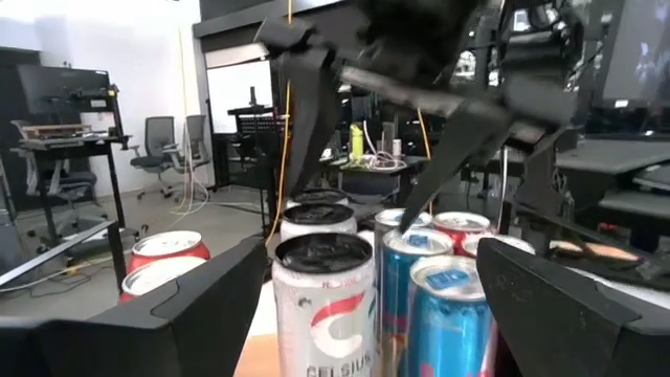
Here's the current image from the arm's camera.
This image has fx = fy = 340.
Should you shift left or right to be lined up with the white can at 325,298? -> Left.
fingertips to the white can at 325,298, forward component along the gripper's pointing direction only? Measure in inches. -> Around 1.7 inches.
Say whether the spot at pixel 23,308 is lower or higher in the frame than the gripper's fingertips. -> Lower.
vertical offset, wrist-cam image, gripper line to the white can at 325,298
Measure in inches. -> 2.0 inches down.
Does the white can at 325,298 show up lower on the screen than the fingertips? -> Yes.
